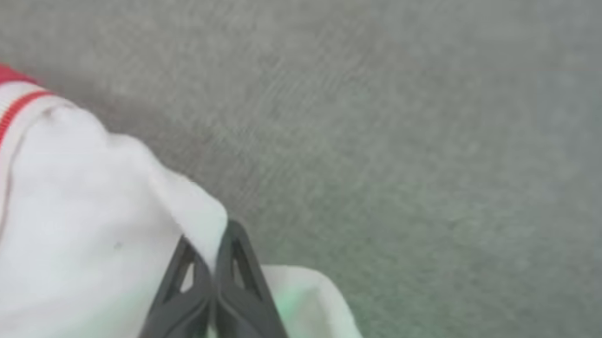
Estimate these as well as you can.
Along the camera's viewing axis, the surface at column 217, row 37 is 0.156 metres out.
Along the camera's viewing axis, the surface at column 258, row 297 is 0.078 metres out.
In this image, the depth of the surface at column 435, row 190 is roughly 0.156 metres.
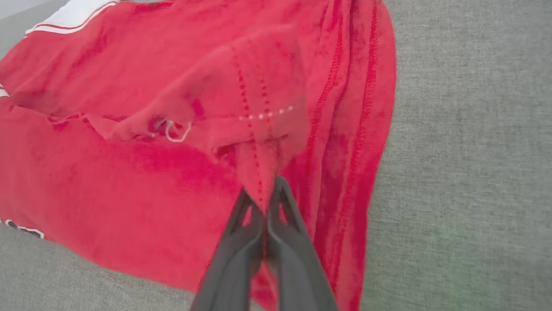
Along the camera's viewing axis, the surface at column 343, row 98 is 0.181 metres out.
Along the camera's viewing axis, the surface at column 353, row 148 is 0.169 metres out.
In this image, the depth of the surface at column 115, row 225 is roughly 0.186 metres.
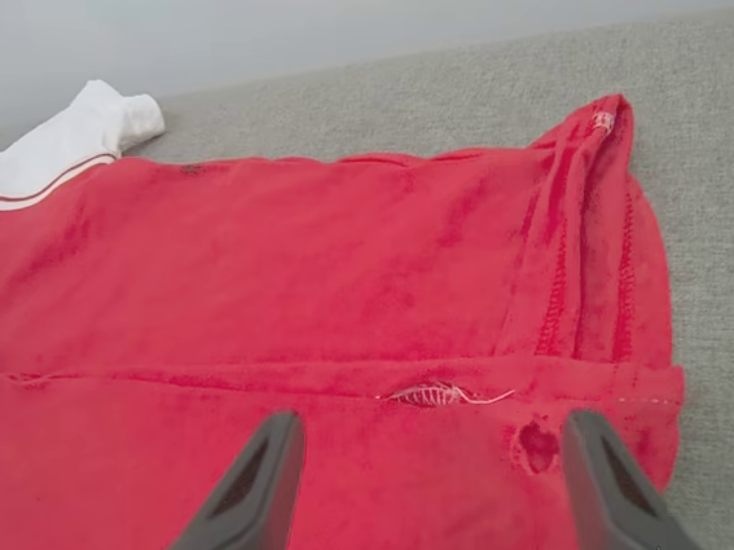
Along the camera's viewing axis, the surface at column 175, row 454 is 0.216 metres out.
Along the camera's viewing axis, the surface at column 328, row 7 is 0.512 metres out.
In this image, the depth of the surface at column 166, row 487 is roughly 0.210 metres.
